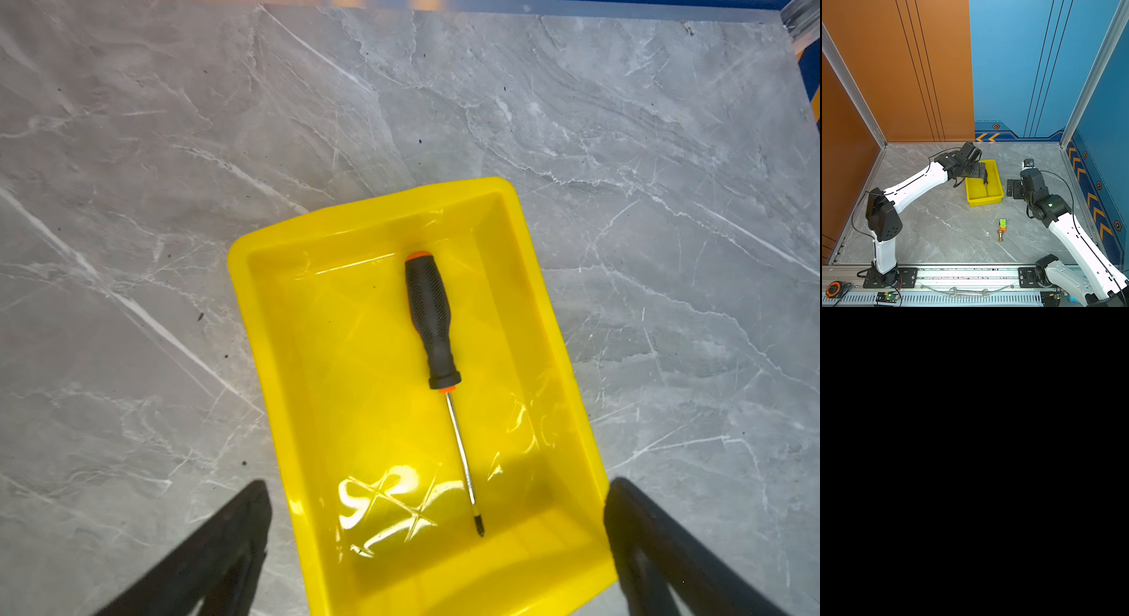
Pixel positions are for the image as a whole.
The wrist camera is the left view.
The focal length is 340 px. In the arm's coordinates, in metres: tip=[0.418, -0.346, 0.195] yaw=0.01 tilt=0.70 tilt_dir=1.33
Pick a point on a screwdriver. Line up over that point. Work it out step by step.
Screwdriver: at (428, 319)
Going straight down, the gripper lands at: (399, 421)
Offset right in the picture ≈ 0.017 m
Offset up in the picture ≈ 0.070 m
Picture right, in the arm's axes = (cos(yaw), sin(yaw)) = (cos(0.01), sin(0.01)) = (1.000, 0.010)
Picture up, in the arm's axes = (-sin(yaw), cos(yaw)) = (-0.010, 1.000)
Move = offset right × picture right + offset up × picture up = 0.017 × (1.000, 0.010) + 0.070 × (-0.010, 1.000) = (0.016, 0.070) m
Target = tip + move = (0.418, -0.346) + (0.016, 0.070) = (0.434, -0.276) m
Distance to move = √(0.016² + 0.070²) = 0.072 m
Lined up before the move (within 0.02 m)? 0.072 ≥ 0.02, so no
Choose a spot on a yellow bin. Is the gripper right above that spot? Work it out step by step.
Yellow bin: at (251, 303)
Going straight down, the gripper lands at: (399, 421)
Offset right in the picture ≈ -0.088 m
Offset up in the picture ≈ 0.068 m
Picture right, in the arm's axes = (cos(yaw), sin(yaw)) = (cos(0.01), sin(0.01)) = (1.000, 0.010)
Picture up, in the arm's axes = (-sin(yaw), cos(yaw)) = (-0.010, 1.000)
Move = offset right × picture right + offset up × picture up = -0.088 × (1.000, 0.010) + 0.068 × (-0.010, 1.000) = (-0.089, 0.067) m
Target = tip + move = (0.418, -0.346) + (-0.089, 0.067) = (0.329, -0.279) m
Distance to move = √((-0.089)² + 0.067²) = 0.111 m
Lined up (within 0.02 m)? 0.111 ≥ 0.02, so no
